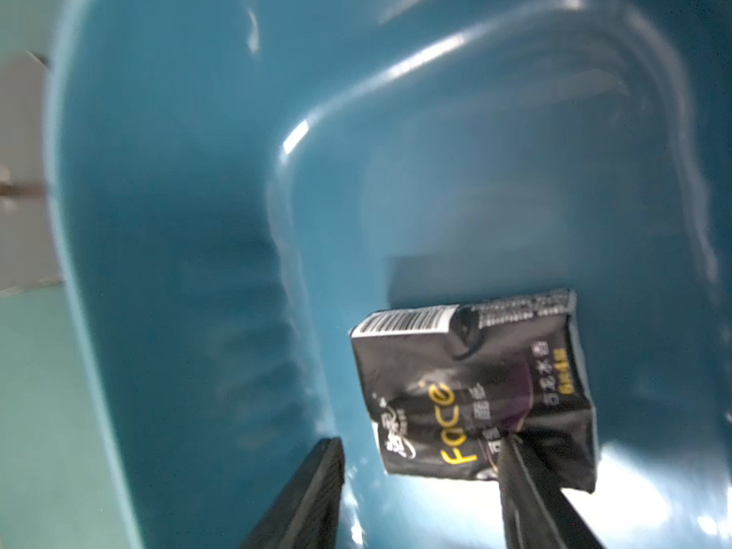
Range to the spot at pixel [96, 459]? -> 29.1 centimetres
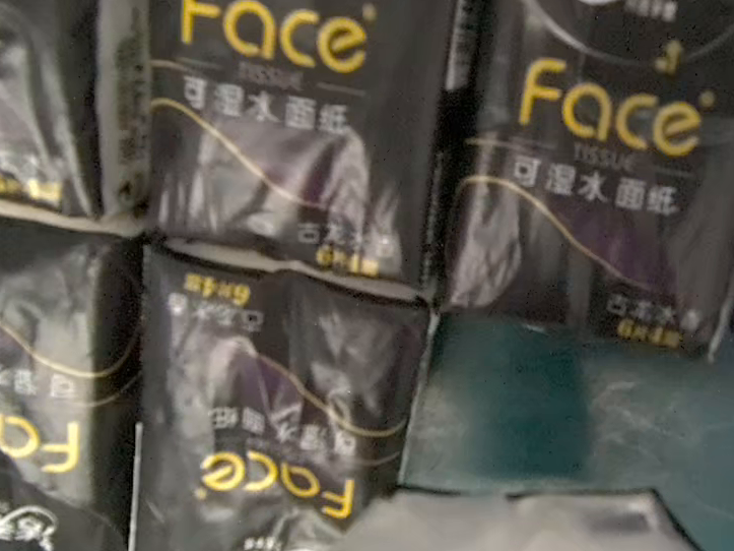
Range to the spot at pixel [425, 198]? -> 10.5 centimetres
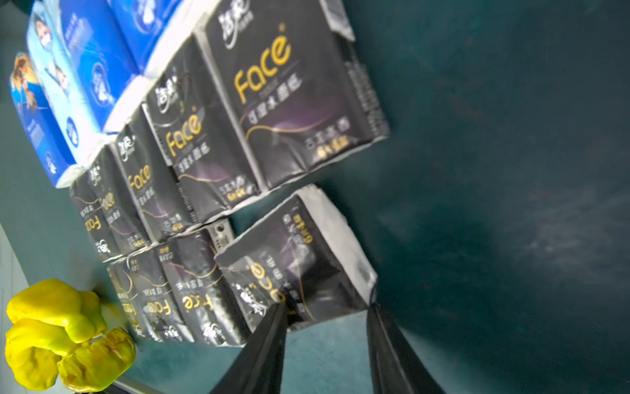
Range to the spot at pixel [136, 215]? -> 13.1 centimetres
